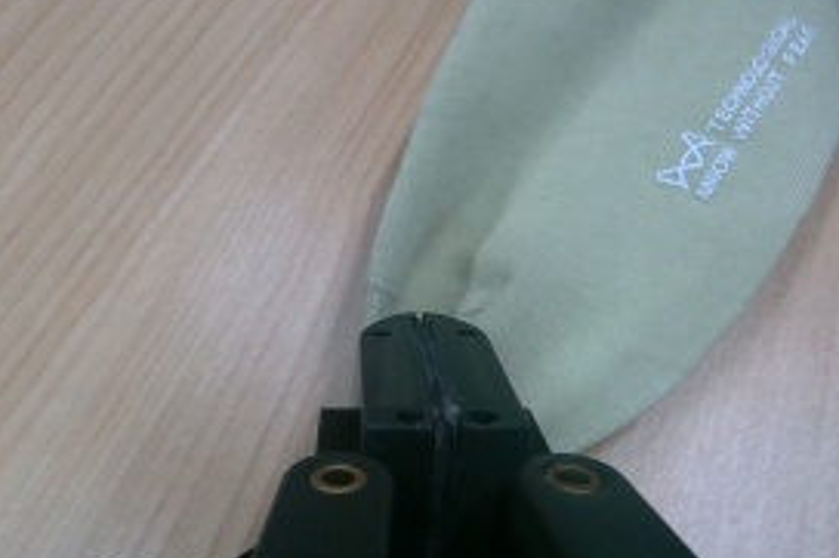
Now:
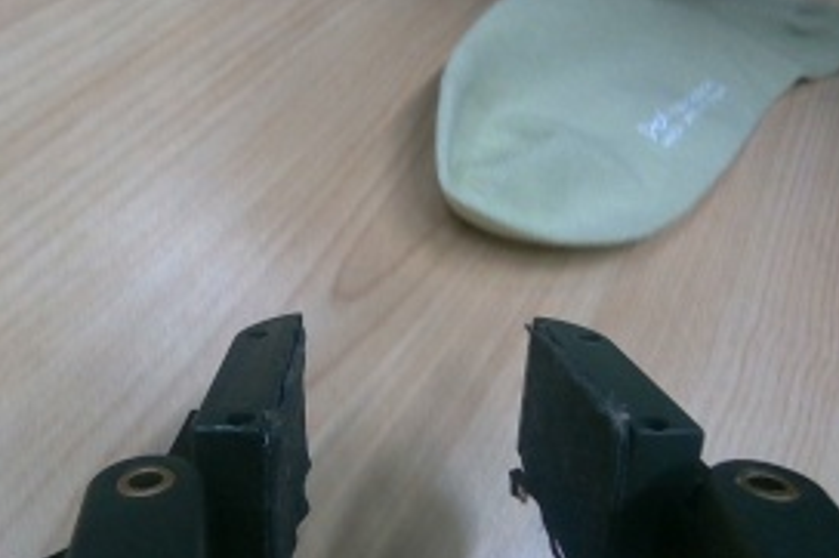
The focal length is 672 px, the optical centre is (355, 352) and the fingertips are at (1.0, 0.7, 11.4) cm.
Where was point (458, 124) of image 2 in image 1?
[401, 290]
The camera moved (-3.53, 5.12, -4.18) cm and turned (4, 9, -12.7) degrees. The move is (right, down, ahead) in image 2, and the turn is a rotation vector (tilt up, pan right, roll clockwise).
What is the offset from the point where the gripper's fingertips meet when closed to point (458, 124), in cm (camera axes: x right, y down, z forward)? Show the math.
Match in image 1: (401, 290)
Lens distortion: small
Corrected for the turn = (401, 290) rotated by (-4, -9, 12.7) degrees = (303, 337)
Parallax in y = 337 - 124 = 213 px
Pixels from centre = 337 - 352 = -15 px
Depth = (focal length * move down - pixels from centre * move ahead) / parallax = (672 * 5.12 - (-15) * (-4.18)) / 213 = (3440.64 - 62.7) / 213 = 3377.94 / 213 = 15.9 cm
Right of the camera = (x - centre x) * depth / focal length = (458 - 355) * 15.9 / 672 = 2.4 cm
Down from the camera = (y - centre y) * depth / focal length = (124 - 352) * 15.9 / 672 = -5.4 cm
From the fingertips = (right, down, depth) - fingertips = (2.4, -5.4, 15.9) - (1.0, 0.7, 11.4) = (1.4, -6.1, 4.5) cm
Between the fingers? no
